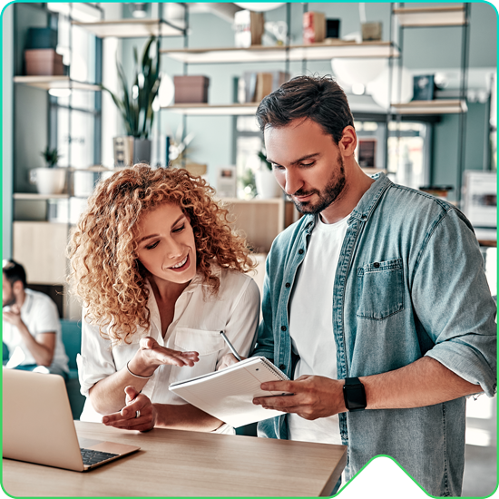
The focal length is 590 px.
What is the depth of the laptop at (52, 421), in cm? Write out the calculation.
Edge pixels: (2, 429), (139, 448)
Real span ≈ 27.8 cm
Span in pixels = sqrt((139 - 2)^2 + (448 - 429)^2) = 138 px
Depth = focal length * real span / span in pixels = 590 * 27.8 / 138 = 118.9 cm
